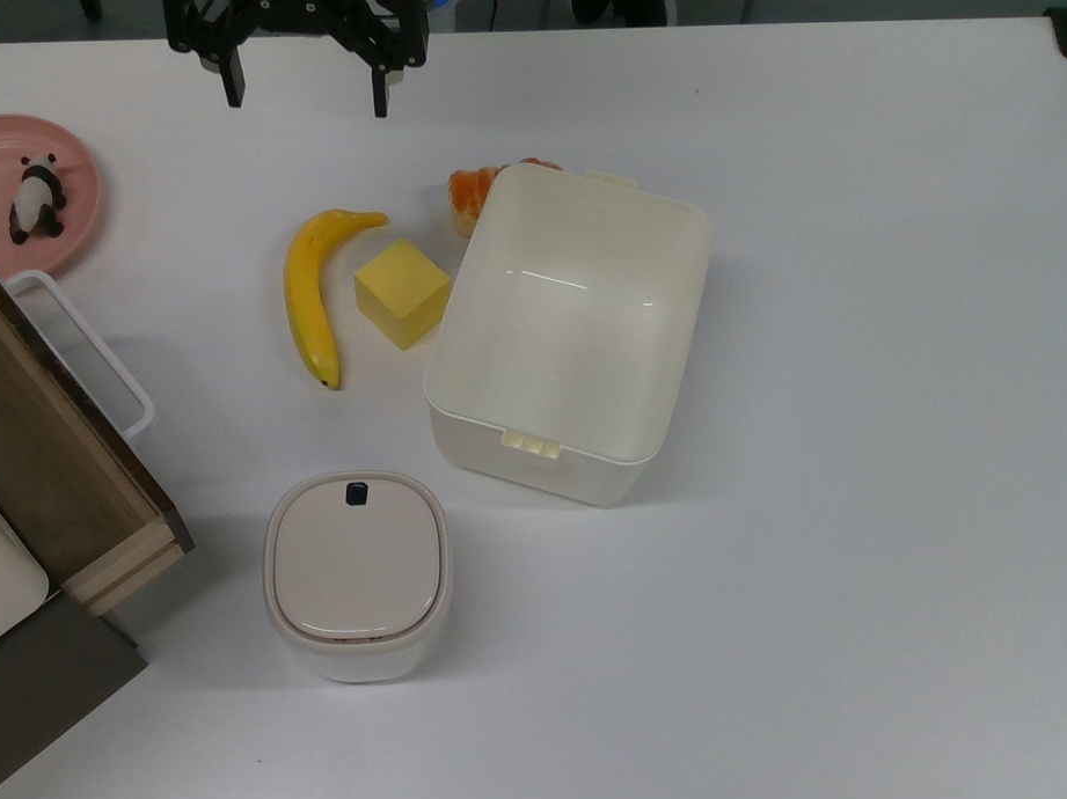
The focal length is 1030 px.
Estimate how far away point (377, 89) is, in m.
0.631
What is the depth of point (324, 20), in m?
0.579
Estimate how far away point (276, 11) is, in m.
0.585
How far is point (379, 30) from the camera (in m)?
0.614
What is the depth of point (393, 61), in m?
0.616
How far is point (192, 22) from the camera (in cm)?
61.3
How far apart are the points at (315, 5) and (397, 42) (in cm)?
6.0
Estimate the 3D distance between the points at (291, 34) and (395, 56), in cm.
6.2
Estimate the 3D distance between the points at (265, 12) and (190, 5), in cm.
5.1
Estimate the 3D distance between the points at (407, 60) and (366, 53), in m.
0.024
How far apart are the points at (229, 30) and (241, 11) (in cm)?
1.6
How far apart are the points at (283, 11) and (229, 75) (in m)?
0.065
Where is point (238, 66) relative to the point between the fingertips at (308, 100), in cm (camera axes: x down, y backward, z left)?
-1.7, 1.2, 4.2
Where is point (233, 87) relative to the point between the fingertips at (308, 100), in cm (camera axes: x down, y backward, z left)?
-0.3, 1.7, 4.4
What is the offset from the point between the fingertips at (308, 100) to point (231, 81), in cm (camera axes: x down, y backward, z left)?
-0.5, 2.2, 4.4
